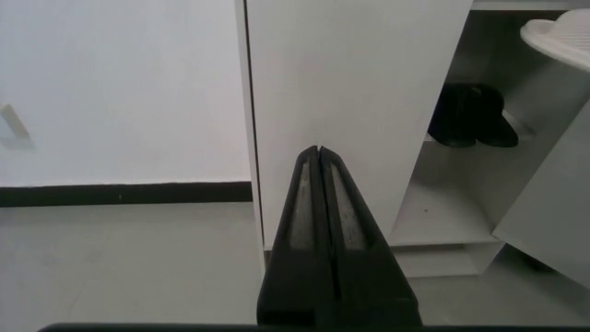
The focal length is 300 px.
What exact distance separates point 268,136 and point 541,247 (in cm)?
56.7

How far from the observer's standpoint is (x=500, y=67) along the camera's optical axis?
619 mm

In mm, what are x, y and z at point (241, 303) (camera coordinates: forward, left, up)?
(671, 114, -299)

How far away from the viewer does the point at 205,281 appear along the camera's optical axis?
0.705 meters

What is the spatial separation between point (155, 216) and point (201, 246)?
171mm

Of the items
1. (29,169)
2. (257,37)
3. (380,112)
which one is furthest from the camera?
(29,169)

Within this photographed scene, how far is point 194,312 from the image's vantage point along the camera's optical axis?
2.166ft

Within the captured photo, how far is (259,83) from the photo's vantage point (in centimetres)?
35.6

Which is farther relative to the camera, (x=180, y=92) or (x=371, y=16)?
(x=180, y=92)

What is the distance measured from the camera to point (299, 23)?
0.319 metres

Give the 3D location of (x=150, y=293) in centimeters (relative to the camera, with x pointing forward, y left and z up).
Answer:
(68.5, 32.5, -28.3)

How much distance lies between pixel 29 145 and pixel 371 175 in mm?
788

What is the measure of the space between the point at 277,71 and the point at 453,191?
22.55 inches

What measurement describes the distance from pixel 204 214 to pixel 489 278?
747 mm

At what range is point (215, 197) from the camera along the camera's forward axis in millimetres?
845

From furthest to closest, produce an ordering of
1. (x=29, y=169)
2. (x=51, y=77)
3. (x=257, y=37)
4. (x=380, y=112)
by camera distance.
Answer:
(x=29, y=169) > (x=51, y=77) > (x=380, y=112) > (x=257, y=37)

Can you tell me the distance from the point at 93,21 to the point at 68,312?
60.7 centimetres

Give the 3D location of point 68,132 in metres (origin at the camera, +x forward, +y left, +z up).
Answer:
(0.698, 0.523, 0.087)

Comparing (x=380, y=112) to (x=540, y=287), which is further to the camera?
(x=540, y=287)

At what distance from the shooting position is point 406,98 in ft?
1.289

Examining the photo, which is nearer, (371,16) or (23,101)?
(371,16)

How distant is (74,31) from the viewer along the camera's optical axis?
1.855 ft

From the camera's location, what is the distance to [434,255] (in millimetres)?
735
